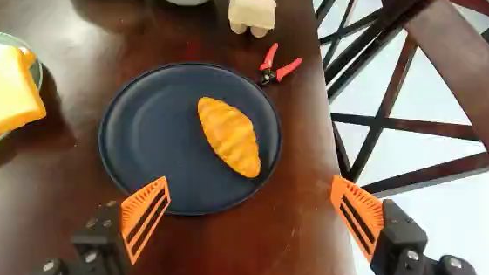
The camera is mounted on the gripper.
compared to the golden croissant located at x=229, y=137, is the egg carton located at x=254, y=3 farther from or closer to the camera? farther
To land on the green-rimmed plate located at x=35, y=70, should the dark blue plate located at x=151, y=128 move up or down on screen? up
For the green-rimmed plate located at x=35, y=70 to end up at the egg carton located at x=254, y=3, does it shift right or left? right
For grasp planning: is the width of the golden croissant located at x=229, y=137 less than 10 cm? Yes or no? yes
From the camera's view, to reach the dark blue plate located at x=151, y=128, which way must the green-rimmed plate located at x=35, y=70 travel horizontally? right
